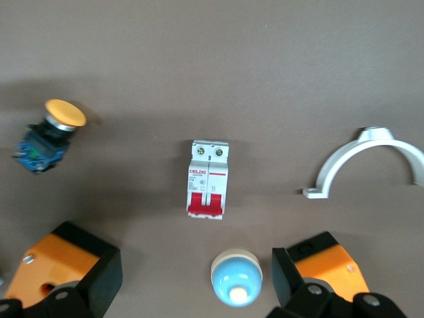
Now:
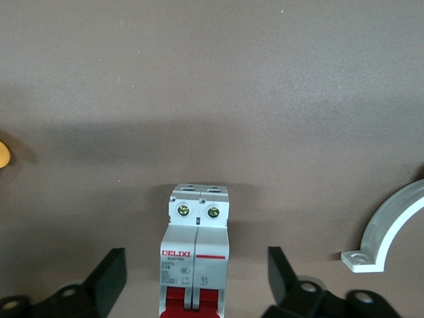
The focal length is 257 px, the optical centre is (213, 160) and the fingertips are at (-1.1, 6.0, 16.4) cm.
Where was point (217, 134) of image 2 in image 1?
[222, 107]
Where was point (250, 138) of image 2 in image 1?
[244, 110]
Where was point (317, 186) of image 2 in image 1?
[287, 143]
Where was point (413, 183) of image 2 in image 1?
[350, 142]
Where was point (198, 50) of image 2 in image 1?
[210, 50]
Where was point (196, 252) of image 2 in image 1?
[209, 171]
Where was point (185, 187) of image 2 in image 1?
[200, 140]
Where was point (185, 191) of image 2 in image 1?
[201, 141]
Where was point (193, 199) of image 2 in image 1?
[206, 144]
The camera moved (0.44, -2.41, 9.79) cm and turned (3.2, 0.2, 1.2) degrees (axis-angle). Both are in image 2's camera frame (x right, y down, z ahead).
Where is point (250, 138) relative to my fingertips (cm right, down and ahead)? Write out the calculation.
Match in image 1: (244, 110)
Lens distortion: small
With the camera's turn undone = (244, 110) rotated by (-3.2, -0.2, -1.2) degrees = (242, 124)
Parallax in y = 124 - 138 = -14 px
Pixels from centre = 124 - 160 = -36 px
Depth = (focal length * move down - pixels from centre * move ahead) / parallax = (257 * (-2.41) - (-36) * 9.79) / (-14) = (-619.37 - (-352.44)) / (-14) = -266.93 / (-14) = 19.1 cm
Right of the camera = (x - centre x) * depth / focal length = (250 - 213) * 19.1 / 257 = 2.7 cm
Down from the camera = (y - centre y) * depth / focal length = (138 - 160) * 19.1 / 257 = -1.6 cm
Offset = (right, down, depth) - fingertips = (2.7, -1.6, 19.1) - (-1.1, 6.0, 16.4) = (3.8, -7.6, 2.7) cm
Would the fingertips close on that exact spot? no
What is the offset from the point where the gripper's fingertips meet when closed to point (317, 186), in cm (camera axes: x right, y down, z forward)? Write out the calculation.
Match in image 1: (287, 143)
Lens distortion: small
With the camera's turn undone = (287, 143) rotated by (-3.2, -0.2, -1.2) degrees = (286, 156)
Parallax in x = 286 - 317 = -31 px
Pixels from centre = 286 - 213 = 73 px
Depth = (focal length * move right - pixels from centre * move ahead) / parallax = (257 * 0.44 - 73 * 9.79) / (-31) = (113.08 - 714.67) / (-31) = -601.59 / (-31) = 19.4 cm
Right of the camera = (x - centre x) * depth / focal length = (317 - 213) * 19.4 / 257 = 7.9 cm
Down from the camera = (y - centre y) * depth / focal length = (186 - 160) * 19.4 / 257 = 2.0 cm
Offset = (right, down, depth) - fingertips = (7.9, 2.0, 19.4) - (-1.1, 6.0, 16.4) = (9.0, -4.0, 3.0) cm
Would the fingertips close on that exact spot? no
